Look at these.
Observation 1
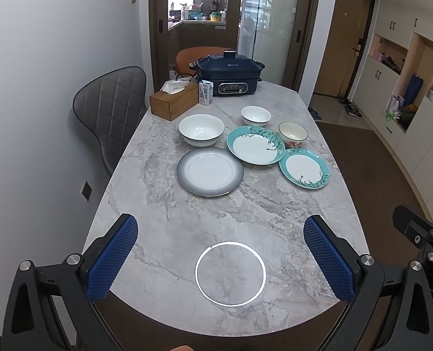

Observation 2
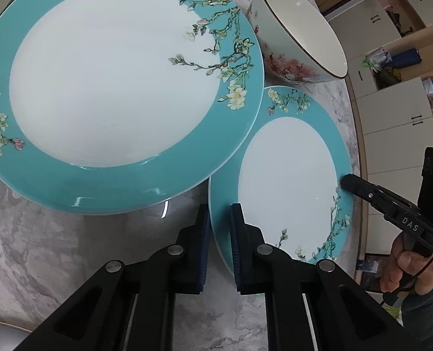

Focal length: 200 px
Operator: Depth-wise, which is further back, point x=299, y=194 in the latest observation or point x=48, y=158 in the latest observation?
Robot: Point x=299, y=194 in the latest observation
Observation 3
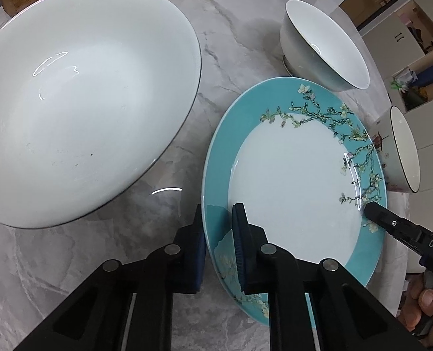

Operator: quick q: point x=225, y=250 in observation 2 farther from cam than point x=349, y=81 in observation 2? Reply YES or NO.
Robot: NO
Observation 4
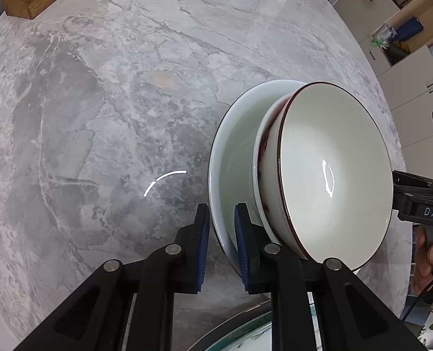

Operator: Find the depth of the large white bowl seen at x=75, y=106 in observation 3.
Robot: Approximately 12.0 cm
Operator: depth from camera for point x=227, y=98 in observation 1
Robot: Approximately 99.2 cm
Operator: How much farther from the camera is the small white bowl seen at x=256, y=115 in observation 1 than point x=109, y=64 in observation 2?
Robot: 71.4 cm
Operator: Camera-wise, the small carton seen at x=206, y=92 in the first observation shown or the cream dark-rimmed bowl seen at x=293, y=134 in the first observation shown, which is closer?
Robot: The cream dark-rimmed bowl
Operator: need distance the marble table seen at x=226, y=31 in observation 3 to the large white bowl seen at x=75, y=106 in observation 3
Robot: Approximately 17.1 cm
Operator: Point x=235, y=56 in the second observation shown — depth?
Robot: Approximately 12.6 cm
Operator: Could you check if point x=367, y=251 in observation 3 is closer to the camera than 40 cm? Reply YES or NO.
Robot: YES
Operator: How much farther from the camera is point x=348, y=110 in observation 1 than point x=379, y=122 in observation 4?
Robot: 238.3 cm
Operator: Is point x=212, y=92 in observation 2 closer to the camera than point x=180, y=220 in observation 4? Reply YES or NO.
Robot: YES
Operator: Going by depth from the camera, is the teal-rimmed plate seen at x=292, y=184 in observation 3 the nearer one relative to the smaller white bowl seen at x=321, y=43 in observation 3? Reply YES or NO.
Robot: YES
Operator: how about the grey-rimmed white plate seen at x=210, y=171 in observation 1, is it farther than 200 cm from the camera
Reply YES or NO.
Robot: NO
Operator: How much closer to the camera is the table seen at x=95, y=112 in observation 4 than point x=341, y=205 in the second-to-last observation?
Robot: 2.7 cm
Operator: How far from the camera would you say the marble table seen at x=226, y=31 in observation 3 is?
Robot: Approximately 18.2 cm
